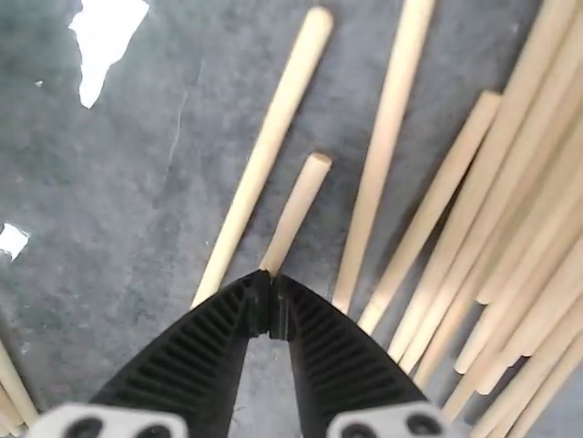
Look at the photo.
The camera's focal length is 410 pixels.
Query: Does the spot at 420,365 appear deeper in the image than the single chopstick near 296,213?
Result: yes
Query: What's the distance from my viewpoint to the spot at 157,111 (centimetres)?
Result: 9.5 cm.
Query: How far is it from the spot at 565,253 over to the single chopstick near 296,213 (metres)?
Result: Close to 0.076 m.
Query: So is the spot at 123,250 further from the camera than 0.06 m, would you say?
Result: yes
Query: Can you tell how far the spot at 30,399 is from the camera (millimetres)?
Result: Depth: 168 mm.
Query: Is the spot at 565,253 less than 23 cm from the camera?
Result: yes
